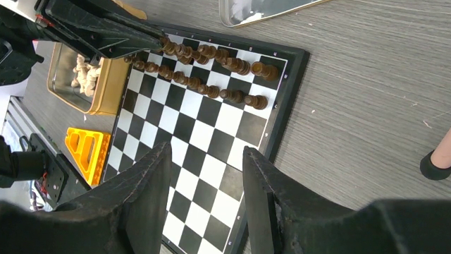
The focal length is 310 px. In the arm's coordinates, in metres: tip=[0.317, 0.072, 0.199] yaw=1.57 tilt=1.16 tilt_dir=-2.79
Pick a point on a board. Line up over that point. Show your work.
Board: pixel (208, 126)
Going straight down, the gripper lands at: (326, 158)
Error right in the image: about -0.134 m
Error up in the image: about 0.039 m
Image right, in the arm's axes = (cos(yaw), sin(yaw)) = (cos(1.57), sin(1.57)) = (0.001, 1.000)
Image up, in the arm's axes = (-sin(yaw), cos(yaw)) = (-1.000, 0.001)
Move = error right * image right + error up * image up = -0.134 * (0.001, 1.000) + 0.039 * (-1.000, 0.001) = (-0.039, -0.134) m
Goal = tip + move = (0.317, 0.072) + (-0.039, -0.134) = (0.278, -0.062) m
Distance to move = sqrt((-0.039)^2 + (-0.134)^2) = 0.140 m
Lined up already (within 0.02 m)? 0.140 >= 0.02, so no
